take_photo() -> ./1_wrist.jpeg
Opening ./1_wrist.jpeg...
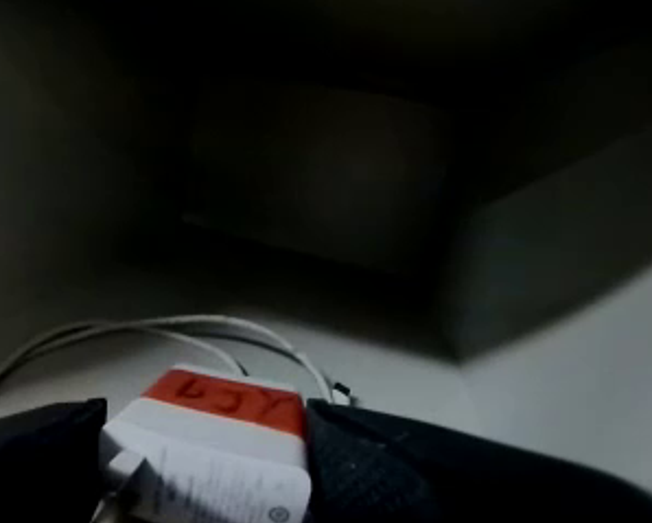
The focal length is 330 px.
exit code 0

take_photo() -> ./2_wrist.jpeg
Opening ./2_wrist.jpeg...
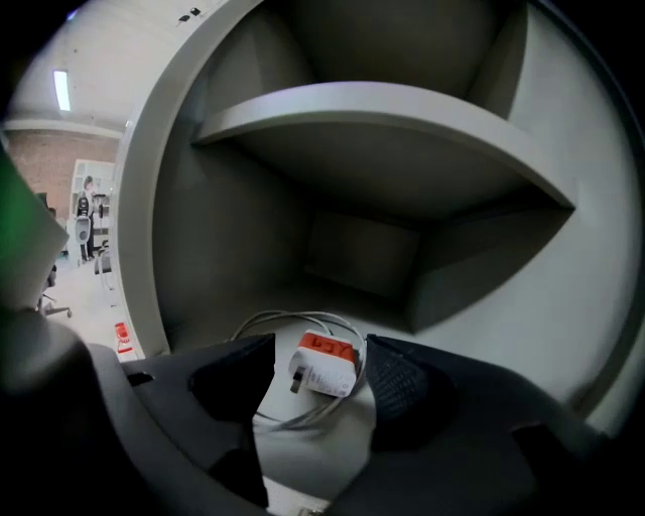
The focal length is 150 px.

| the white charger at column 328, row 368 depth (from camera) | 4.1 inches |
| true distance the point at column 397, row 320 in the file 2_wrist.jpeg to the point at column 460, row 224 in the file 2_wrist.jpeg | 8.2 inches |
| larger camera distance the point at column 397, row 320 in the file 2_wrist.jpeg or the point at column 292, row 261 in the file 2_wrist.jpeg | The point at column 292, row 261 in the file 2_wrist.jpeg |
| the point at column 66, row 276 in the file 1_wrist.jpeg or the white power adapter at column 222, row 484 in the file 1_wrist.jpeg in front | The white power adapter at column 222, row 484 in the file 1_wrist.jpeg |
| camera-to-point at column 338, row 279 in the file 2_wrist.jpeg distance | 17.0 inches |
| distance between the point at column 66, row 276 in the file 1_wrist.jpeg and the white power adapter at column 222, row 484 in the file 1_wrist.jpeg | 7.6 inches |
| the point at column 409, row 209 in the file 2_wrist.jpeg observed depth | 9.3 inches |
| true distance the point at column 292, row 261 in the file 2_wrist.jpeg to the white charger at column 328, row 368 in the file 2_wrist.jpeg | 11.1 inches |
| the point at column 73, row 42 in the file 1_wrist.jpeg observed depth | 5.4 inches |
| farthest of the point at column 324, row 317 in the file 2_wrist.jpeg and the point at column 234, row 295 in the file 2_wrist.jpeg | The point at column 324, row 317 in the file 2_wrist.jpeg |
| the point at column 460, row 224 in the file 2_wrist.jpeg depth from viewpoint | 6.9 inches |
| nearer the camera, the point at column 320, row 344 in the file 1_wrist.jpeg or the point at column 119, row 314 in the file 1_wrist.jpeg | The point at column 119, row 314 in the file 1_wrist.jpeg |
